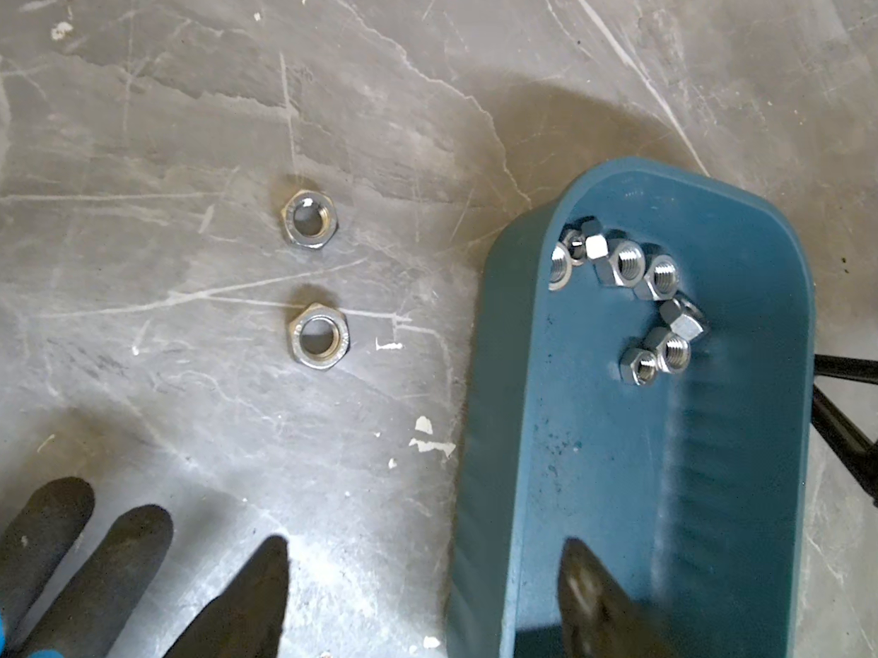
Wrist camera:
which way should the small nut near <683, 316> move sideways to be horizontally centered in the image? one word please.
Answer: Left
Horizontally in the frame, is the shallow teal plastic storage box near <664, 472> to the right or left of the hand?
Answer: Right
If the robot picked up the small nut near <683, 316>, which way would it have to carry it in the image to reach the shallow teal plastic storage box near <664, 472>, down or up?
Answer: Down
